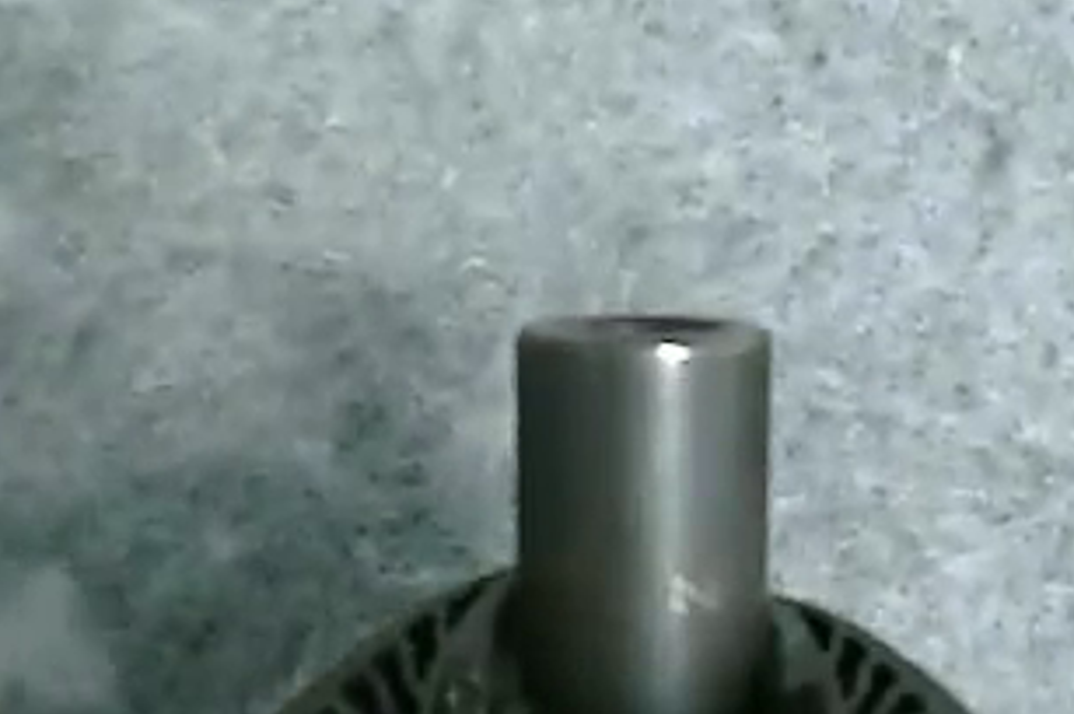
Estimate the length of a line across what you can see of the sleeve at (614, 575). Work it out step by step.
True span ≈ 1.8 cm
Opposite edges: (516, 575), (767, 575)
Span in the image = 767 − 516 = 251 px
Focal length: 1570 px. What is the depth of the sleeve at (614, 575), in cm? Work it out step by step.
Depth = focal length × true span ÷ span in the image = 1570 × 1.8 ÷ 251 = 11.3 cm
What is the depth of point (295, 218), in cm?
19.7
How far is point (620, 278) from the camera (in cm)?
19.9
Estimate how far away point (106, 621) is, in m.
0.17
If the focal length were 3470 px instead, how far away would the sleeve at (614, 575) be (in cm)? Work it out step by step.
Depth = focal length × true span ÷ span in the image = 3470 × 1.8 ÷ 251 = 24.9 cm
